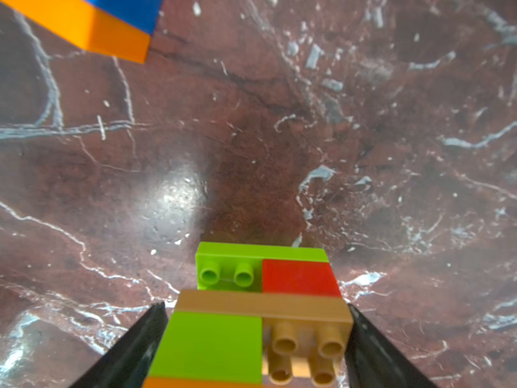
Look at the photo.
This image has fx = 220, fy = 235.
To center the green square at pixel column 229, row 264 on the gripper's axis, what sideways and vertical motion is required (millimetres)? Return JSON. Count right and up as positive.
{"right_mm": -11, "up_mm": 12}

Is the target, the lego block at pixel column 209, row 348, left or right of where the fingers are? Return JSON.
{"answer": "left"}

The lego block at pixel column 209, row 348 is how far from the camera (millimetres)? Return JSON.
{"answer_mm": 66}

